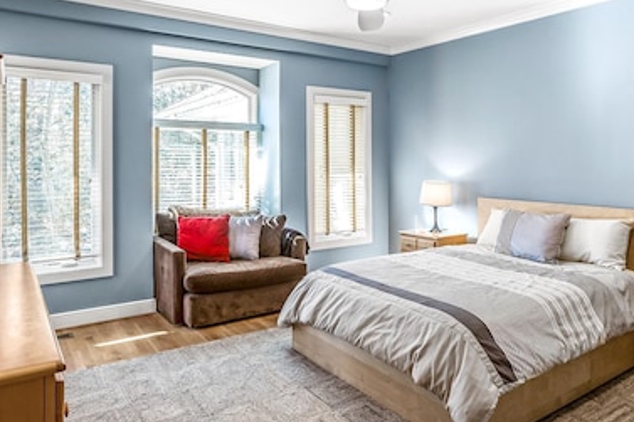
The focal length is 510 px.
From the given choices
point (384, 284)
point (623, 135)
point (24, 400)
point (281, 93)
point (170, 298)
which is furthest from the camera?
point (281, 93)

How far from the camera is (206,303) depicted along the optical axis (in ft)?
14.2

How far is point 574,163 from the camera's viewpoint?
13.4 feet

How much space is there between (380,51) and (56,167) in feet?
11.8

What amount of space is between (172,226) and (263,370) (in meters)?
1.98

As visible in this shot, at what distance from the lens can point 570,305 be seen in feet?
9.22

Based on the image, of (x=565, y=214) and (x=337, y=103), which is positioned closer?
(x=565, y=214)

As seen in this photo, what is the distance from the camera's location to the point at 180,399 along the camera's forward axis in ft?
10.2

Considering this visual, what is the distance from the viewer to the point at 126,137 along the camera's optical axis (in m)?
4.58

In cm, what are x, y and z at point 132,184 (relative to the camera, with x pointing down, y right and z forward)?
(-25, -161, 464)

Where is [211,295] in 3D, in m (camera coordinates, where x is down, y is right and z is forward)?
(0.68, -0.85, 4.33)

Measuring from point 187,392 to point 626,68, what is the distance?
3870 mm

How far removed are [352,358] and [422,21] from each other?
3.26 metres

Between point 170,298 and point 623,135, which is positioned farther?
point 170,298

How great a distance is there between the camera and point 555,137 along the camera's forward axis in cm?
420

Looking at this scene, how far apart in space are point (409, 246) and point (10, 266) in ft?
11.5

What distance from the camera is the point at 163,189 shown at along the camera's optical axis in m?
5.26

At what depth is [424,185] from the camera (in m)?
5.21

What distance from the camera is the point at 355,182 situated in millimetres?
5952

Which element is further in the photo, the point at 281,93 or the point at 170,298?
the point at 281,93

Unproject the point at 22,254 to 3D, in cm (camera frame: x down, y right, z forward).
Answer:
(34, -232, 432)

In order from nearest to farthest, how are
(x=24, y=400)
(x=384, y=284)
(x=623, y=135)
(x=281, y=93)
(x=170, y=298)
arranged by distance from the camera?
(x=24, y=400), (x=384, y=284), (x=623, y=135), (x=170, y=298), (x=281, y=93)

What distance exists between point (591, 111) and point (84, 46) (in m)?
4.21
